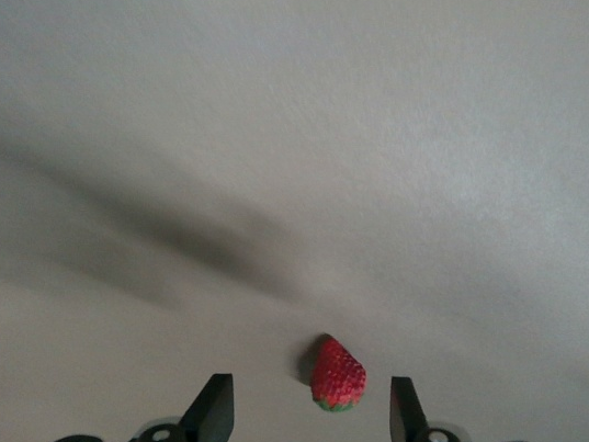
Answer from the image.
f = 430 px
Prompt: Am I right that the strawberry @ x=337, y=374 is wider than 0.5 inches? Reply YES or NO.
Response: YES

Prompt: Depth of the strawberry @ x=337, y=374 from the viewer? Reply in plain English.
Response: Relative to the camera, the strawberry @ x=337, y=374 sits at a depth of 8.6 inches.

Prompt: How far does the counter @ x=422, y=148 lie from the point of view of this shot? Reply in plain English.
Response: From the viewpoint of this photo, the counter @ x=422, y=148 is 8.3 inches away.

